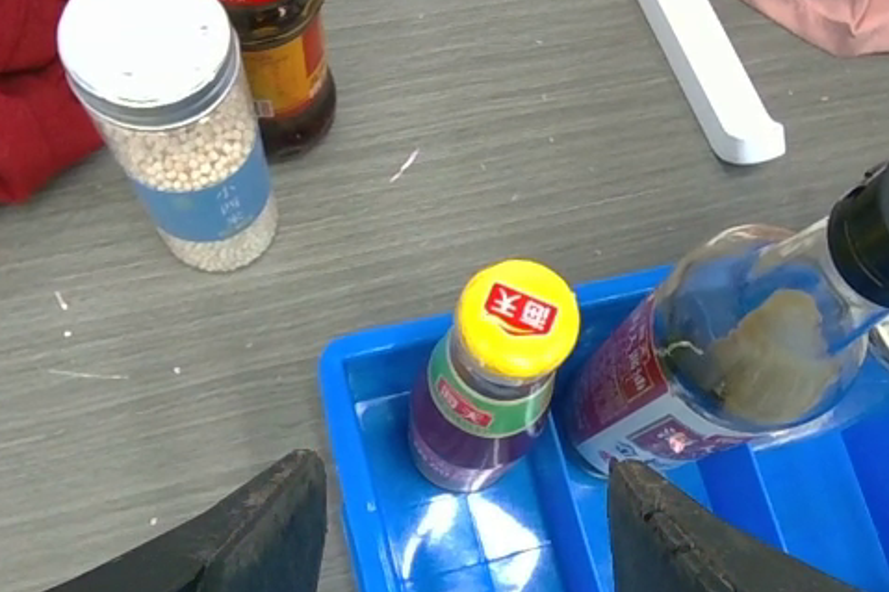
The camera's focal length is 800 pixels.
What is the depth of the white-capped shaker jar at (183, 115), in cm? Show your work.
True size ~ 5.3 cm
Edge pixels: (110, 146), (247, 89)
Size in the image = sqrt((247 - 110)**2 + (146 - 89)**2) = 148 px
Depth = focal length * true size / size in the image = 800 * 5.3 / 148 = 28.6 cm
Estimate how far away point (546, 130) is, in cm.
44.9
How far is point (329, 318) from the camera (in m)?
0.407
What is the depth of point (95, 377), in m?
0.385
